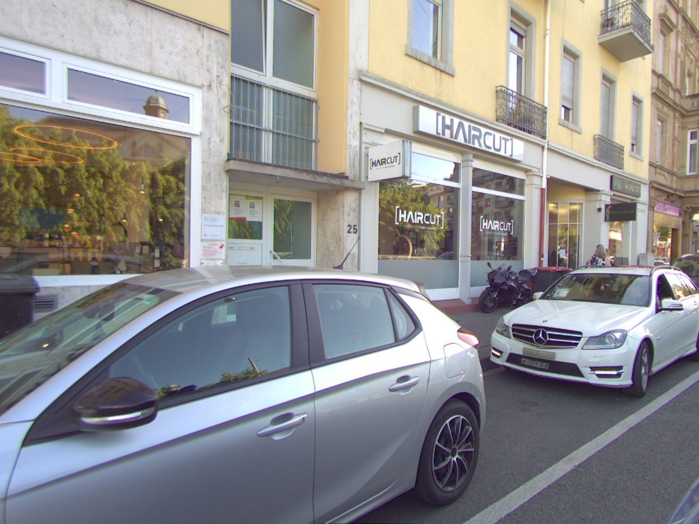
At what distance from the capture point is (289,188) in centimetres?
797

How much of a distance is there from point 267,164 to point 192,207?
48.4 inches

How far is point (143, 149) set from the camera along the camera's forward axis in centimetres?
877

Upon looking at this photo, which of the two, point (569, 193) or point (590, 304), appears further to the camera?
point (569, 193)

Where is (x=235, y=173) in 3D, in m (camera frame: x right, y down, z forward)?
(-1.76, -1.33, 6.80)

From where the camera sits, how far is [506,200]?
1422cm

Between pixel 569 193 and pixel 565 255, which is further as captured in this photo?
pixel 565 255

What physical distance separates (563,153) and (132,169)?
1156 cm

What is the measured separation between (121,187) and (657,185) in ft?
65.3

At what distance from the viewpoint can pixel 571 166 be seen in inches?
513

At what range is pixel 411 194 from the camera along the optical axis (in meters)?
16.1

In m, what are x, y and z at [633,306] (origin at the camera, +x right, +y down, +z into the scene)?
(3.45, 0.52, 5.13)

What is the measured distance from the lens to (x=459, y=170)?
10.1 m

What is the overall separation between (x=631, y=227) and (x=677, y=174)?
17.1ft

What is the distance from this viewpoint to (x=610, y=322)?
474cm

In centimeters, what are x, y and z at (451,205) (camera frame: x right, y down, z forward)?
(238, -126, 1005)

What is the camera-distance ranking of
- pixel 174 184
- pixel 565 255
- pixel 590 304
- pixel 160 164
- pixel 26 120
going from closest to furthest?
1. pixel 590 304
2. pixel 26 120
3. pixel 174 184
4. pixel 160 164
5. pixel 565 255

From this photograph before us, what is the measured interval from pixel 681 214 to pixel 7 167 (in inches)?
1057

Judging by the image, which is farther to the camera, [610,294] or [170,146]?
[170,146]

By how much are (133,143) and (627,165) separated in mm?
16387

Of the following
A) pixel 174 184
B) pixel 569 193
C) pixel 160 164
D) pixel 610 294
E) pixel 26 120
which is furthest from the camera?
pixel 569 193

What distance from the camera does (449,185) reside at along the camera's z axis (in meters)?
9.81

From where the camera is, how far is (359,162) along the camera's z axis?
7.83m
